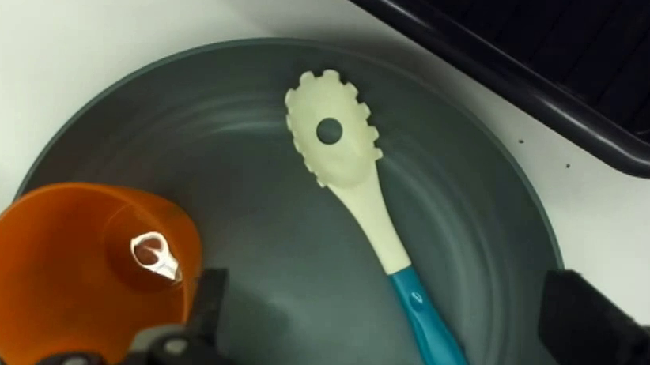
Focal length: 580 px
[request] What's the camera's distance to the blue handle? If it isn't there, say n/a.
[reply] 264 millimeters
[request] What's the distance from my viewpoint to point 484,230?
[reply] 261 millimeters
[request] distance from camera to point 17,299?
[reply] 208 millimeters
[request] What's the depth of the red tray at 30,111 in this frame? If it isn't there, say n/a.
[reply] n/a
